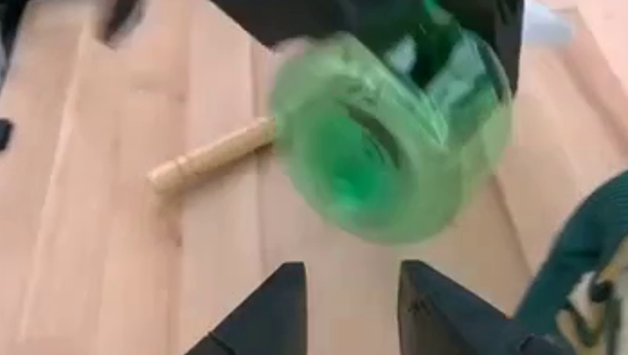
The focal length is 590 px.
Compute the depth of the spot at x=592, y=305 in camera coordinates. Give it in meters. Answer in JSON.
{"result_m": 0.159}
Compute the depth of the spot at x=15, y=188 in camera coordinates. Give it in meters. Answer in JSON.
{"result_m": 0.380}
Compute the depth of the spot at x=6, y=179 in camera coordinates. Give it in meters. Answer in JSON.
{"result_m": 0.387}
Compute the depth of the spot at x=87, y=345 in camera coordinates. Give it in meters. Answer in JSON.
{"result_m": 0.308}
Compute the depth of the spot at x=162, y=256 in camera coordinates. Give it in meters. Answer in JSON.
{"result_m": 0.334}
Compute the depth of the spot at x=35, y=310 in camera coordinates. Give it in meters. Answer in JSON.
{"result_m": 0.324}
